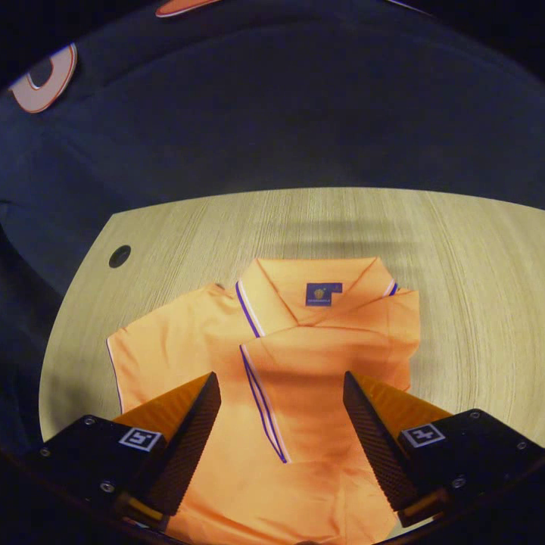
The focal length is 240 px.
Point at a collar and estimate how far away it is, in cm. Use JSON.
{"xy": [278, 284], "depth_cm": 28.6}
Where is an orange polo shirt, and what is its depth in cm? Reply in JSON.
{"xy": [312, 320], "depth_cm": 25.5}
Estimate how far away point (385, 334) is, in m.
0.23
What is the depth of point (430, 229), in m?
0.29
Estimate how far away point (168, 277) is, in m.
0.32
